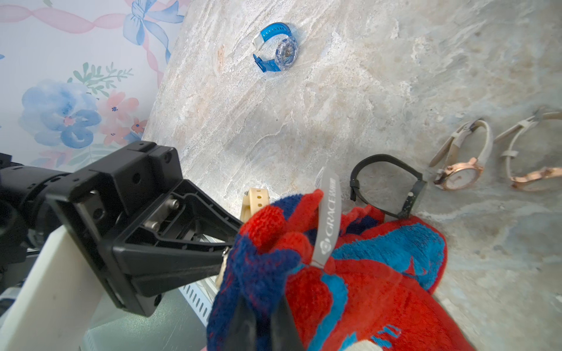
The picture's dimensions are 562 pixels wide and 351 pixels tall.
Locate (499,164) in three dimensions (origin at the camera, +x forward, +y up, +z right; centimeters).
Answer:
(19.0, 1.0, 22.3)

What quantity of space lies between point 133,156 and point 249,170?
8.94 inches

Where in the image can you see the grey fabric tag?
(330, 218)

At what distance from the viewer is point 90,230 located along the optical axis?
4.24 inches

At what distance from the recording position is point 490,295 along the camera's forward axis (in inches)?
7.21

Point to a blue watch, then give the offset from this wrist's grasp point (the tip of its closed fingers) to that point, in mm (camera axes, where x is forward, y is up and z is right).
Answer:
[278,50], offset (203, 227, 14)

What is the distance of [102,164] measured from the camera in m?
0.113

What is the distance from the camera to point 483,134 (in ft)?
0.649

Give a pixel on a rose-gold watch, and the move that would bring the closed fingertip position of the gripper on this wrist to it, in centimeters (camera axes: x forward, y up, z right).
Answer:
[460,176], offset (9.7, 5.0, 18.6)

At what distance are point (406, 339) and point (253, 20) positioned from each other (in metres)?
0.489

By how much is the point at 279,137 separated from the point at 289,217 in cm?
24.3

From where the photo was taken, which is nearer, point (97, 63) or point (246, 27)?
point (246, 27)

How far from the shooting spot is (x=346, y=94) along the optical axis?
0.274 meters

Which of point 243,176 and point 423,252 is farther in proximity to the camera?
point 243,176

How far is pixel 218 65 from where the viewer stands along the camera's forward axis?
423mm

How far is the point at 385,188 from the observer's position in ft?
0.777

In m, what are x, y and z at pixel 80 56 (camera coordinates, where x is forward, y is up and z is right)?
(0.450, 0.255, -0.431)

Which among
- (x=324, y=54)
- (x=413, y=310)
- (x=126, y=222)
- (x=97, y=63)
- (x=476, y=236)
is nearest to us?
(x=126, y=222)

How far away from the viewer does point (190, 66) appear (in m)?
0.476

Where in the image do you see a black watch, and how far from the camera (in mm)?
(411,196), 189 mm

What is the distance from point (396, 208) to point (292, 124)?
0.178 m
